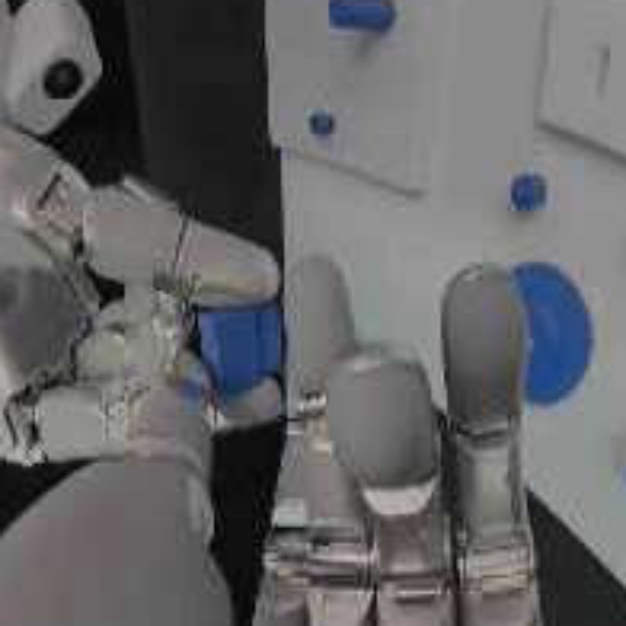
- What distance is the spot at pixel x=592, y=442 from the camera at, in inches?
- 8 in
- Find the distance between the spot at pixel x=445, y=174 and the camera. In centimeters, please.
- 26 cm
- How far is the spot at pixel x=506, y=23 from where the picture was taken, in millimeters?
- 202 mm
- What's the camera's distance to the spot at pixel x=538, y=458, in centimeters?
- 25 cm
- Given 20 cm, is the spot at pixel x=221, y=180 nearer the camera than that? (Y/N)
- N
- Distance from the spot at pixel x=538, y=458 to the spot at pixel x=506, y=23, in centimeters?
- 19 cm
